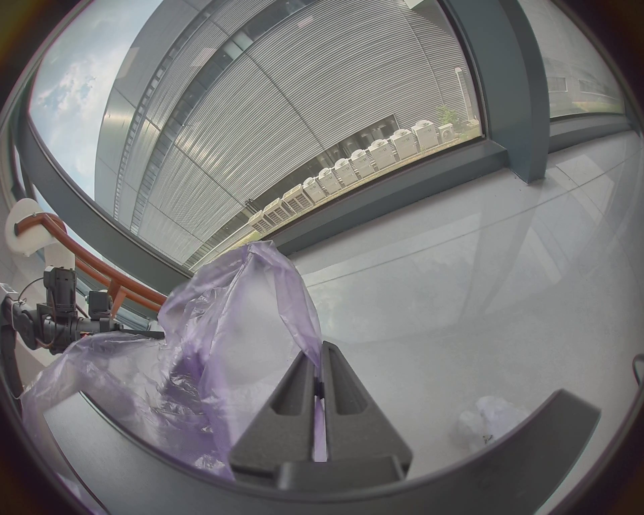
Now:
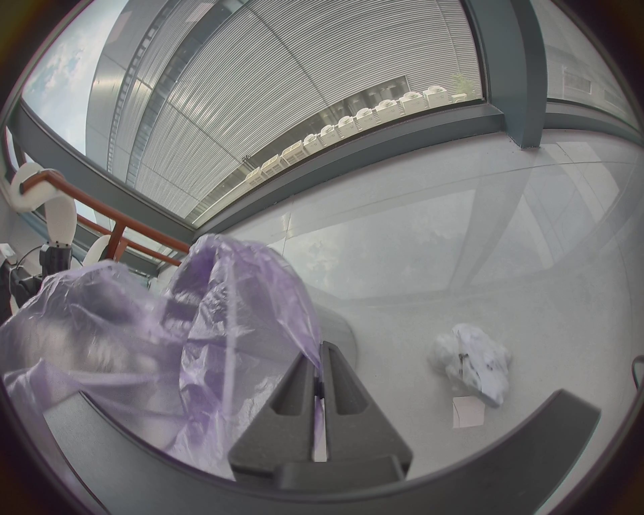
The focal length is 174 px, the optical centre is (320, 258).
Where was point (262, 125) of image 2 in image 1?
[265, 174]
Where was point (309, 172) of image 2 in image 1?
[313, 223]
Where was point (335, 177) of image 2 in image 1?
[340, 228]
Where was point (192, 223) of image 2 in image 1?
[195, 262]
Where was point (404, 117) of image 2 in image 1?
[404, 166]
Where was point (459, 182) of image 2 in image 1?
[469, 234]
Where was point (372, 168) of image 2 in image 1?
[378, 219]
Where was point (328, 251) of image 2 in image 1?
[334, 312]
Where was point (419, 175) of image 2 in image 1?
[427, 228]
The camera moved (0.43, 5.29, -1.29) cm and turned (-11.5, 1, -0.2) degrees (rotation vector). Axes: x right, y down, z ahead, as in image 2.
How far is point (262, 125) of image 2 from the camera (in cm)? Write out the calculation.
Match in image 1: (265, 174)
Lens distortion: too large to triangulate
Depth by eye: about 41.9 cm
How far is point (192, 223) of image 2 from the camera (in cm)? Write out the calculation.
Match in image 1: (195, 262)
Lens distortion: too large to triangulate
Depth by eye: about 88.0 cm
